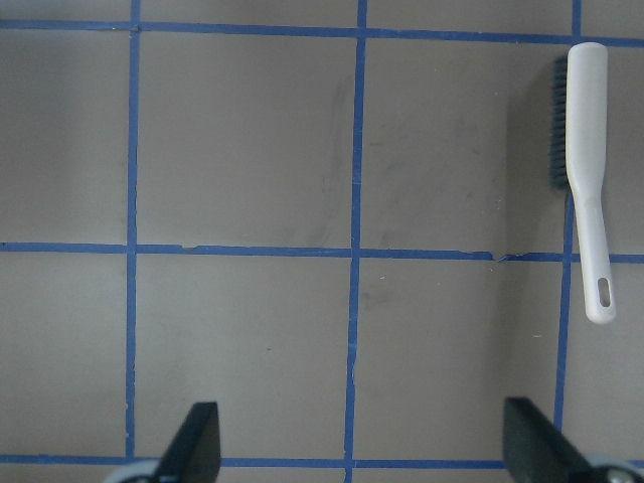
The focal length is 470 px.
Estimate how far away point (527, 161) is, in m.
0.51
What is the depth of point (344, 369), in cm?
51.7
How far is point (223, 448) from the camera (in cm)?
51.9
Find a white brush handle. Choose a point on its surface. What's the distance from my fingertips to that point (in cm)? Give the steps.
Where the fingertips would meet: pixel (358, 411), depth ≈ 16.0 cm
White brush handle: pixel (587, 79), depth ≈ 45.4 cm
Forward = object depth - fingertip depth = 45.4 - 16.0 = 29.4 cm
Right of the fingertips ≈ 24.5 cm
Down from the fingertips ≈ -21.7 cm
Straight-line distance = √(forward² + right² + down²) = √(29.4² + 24.5² + (-21.7)²) = 44.0 cm
